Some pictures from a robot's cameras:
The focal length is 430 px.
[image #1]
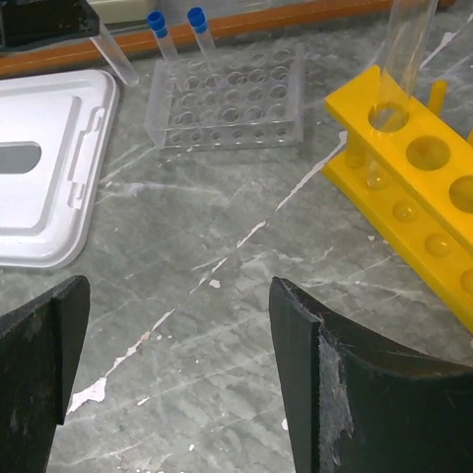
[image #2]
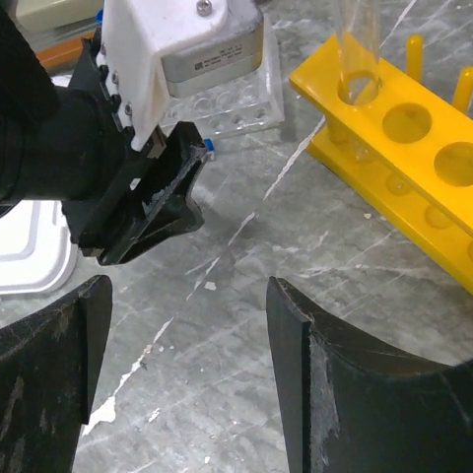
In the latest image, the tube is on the right.
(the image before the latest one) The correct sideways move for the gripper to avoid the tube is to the right.
